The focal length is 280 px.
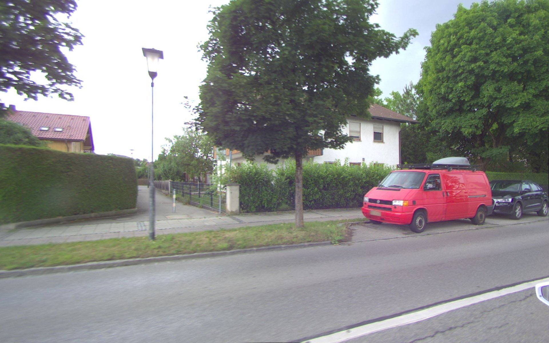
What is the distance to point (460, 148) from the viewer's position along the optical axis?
89.5ft

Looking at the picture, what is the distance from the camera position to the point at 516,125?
17091 mm

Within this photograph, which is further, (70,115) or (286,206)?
(70,115)

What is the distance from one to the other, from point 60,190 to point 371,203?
987 cm

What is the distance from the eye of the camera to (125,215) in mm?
10077

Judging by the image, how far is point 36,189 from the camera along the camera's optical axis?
8200mm

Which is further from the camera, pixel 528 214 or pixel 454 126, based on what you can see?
pixel 454 126

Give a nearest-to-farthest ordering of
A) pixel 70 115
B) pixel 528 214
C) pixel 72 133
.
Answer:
pixel 528 214 → pixel 72 133 → pixel 70 115

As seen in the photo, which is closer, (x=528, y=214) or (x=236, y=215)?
(x=236, y=215)

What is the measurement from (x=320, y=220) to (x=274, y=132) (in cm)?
360

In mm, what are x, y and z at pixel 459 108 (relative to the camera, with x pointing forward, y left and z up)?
(19953, -12958, 4421)

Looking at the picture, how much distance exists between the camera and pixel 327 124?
25.9 ft

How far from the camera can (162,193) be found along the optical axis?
25.5 metres

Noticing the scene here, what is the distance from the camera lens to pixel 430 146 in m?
24.8

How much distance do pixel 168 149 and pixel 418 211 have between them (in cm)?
2886

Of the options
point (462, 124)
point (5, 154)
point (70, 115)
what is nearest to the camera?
point (5, 154)

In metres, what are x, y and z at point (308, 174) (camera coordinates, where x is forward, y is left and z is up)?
(12.51, -1.40, -0.03)

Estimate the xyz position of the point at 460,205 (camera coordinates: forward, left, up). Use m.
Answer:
(9.44, -6.15, -1.03)

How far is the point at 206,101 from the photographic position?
7181 millimetres

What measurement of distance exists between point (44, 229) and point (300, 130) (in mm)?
7198

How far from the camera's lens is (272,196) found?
1155cm

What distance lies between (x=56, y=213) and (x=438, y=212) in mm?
12038

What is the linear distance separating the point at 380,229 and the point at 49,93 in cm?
880
